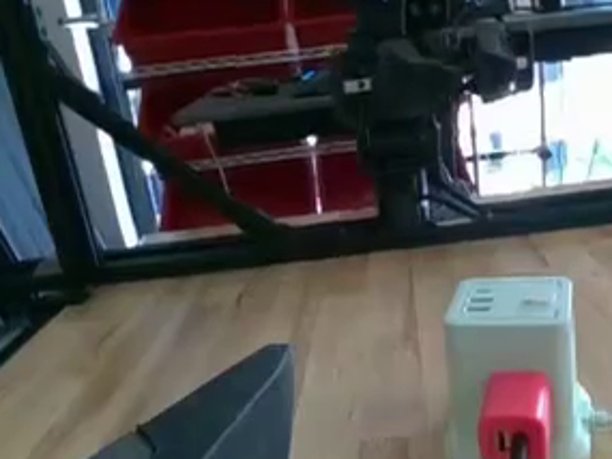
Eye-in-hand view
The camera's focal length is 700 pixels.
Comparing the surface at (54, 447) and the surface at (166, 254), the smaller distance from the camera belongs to the surface at (54, 447).
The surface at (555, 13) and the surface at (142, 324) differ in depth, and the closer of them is the surface at (142, 324).
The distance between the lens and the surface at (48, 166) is 760 millimetres.
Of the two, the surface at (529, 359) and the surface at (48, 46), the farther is the surface at (48, 46).
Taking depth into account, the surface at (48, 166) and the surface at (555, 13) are 833 millimetres apart.
